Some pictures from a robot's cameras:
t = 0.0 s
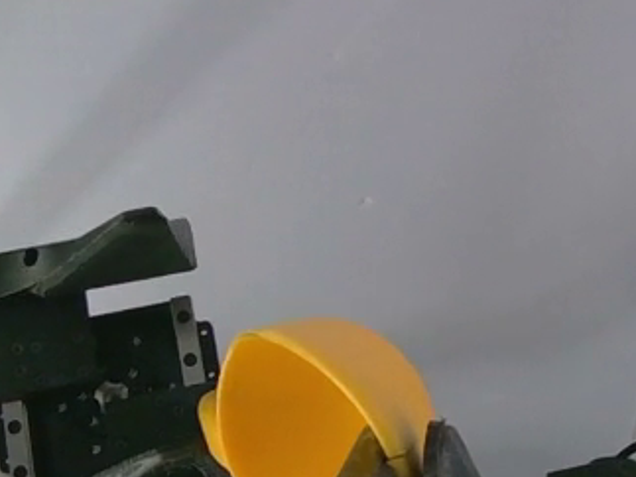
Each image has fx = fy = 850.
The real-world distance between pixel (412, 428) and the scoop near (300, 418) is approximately 4 centimeters.
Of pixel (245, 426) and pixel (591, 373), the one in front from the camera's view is pixel (245, 426).
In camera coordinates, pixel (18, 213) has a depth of 86 centimeters.
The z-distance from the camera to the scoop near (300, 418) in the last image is 16 centimeters.
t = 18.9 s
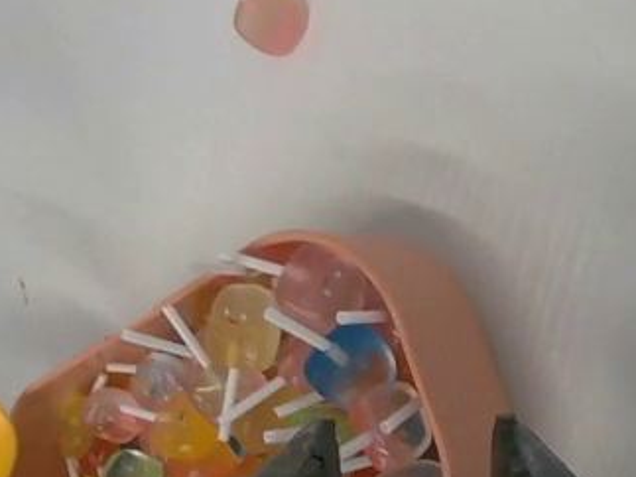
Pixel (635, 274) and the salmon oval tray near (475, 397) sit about 5 centimeters from each other.
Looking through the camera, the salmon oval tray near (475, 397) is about 21 centimeters away.
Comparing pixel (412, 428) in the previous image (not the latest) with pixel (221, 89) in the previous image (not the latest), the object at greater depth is pixel (221, 89) in the previous image (not the latest).
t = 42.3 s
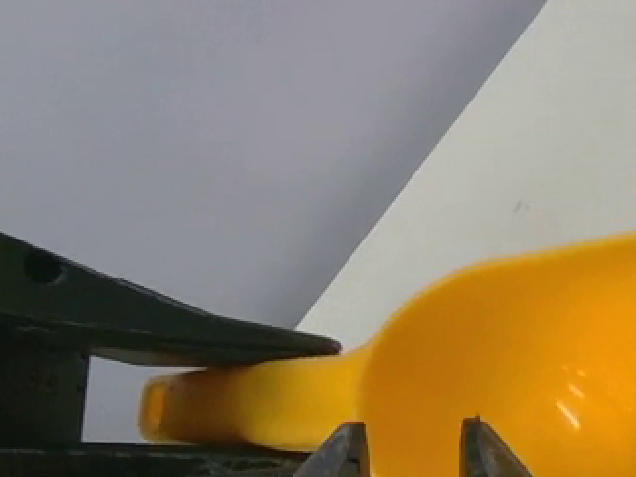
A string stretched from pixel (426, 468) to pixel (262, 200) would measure 64 centimeters.
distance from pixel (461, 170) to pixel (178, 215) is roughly 26 centimeters
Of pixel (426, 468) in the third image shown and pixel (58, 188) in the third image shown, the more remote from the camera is pixel (58, 188) in the third image shown.
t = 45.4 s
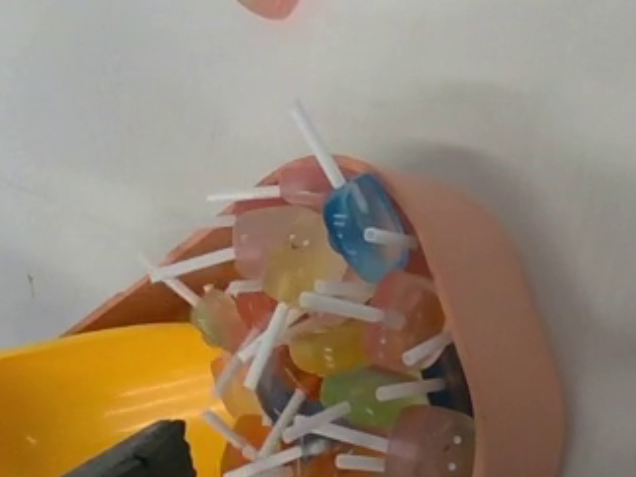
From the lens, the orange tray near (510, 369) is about 17 centimeters away.
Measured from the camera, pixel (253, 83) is 28 centimeters away.
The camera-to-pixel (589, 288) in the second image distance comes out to 21 centimeters.
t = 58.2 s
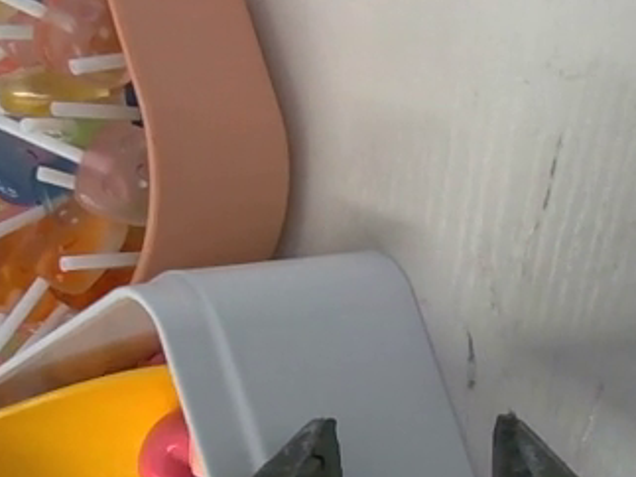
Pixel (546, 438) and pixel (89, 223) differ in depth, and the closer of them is pixel (546, 438).
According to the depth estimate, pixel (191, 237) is 19 centimeters from the camera.
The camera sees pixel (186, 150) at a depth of 18 centimeters.
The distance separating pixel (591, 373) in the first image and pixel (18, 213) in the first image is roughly 59 centimeters.
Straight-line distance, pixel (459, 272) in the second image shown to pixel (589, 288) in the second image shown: 4 centimeters.
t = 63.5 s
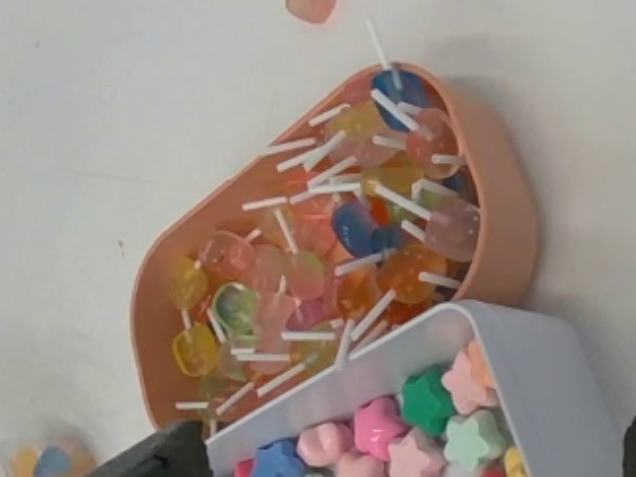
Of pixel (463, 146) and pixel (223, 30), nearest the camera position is pixel (463, 146).
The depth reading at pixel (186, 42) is 47 centimeters.
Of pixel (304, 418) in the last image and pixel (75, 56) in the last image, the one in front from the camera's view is pixel (304, 418) in the last image.
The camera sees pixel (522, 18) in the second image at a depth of 23 centimeters.
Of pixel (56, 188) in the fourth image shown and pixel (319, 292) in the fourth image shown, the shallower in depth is pixel (319, 292) in the fourth image shown.
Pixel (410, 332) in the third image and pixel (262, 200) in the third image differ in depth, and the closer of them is pixel (410, 332) in the third image.
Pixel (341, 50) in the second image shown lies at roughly 27 centimeters from the camera.
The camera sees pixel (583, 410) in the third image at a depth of 16 centimeters.
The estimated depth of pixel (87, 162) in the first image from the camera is 83 centimeters.
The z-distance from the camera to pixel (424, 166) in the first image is 79 centimeters.
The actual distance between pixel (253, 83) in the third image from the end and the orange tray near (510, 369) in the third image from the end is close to 15 centimeters.
